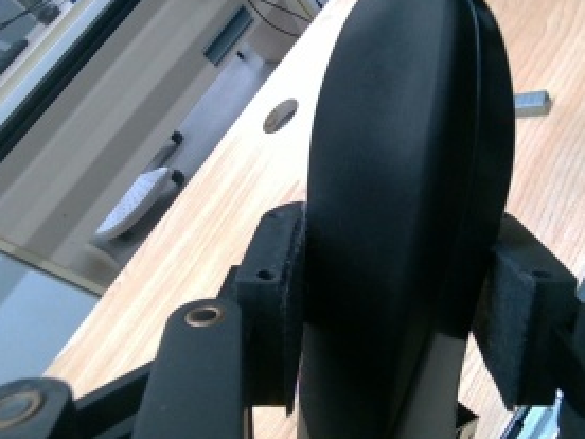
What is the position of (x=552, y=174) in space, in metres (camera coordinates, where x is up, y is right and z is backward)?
(0.027, 0.154, -0.259)

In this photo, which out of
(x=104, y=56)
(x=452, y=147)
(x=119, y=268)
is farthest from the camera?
(x=119, y=268)

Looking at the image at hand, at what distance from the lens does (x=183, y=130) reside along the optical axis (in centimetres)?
227.3

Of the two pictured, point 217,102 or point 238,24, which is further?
point 217,102

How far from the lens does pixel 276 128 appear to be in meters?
0.501

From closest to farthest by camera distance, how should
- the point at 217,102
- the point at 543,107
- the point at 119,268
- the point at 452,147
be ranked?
the point at 452,147
the point at 543,107
the point at 119,268
the point at 217,102

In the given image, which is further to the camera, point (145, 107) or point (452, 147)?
point (145, 107)

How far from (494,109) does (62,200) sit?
1501mm

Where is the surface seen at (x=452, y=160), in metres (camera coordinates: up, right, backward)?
(0.009, 0.023, -0.064)

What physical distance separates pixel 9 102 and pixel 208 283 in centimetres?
91.5

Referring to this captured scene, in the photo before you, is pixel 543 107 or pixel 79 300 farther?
pixel 79 300

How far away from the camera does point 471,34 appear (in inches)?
2.43

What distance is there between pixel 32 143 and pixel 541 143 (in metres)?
1.354

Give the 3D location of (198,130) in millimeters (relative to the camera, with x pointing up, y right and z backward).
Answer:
(413, -431, -2175)

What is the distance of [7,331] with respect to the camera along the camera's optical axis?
136.3cm

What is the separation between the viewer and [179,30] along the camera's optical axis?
4.729 ft

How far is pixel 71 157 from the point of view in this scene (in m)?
1.379

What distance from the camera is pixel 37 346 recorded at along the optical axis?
55.89 inches

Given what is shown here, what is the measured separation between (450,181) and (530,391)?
0.038 metres

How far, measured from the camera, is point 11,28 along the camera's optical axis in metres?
1.584

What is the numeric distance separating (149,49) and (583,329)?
1.523 m

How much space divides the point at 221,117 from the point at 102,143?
0.751 meters

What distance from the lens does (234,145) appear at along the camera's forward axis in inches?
21.38
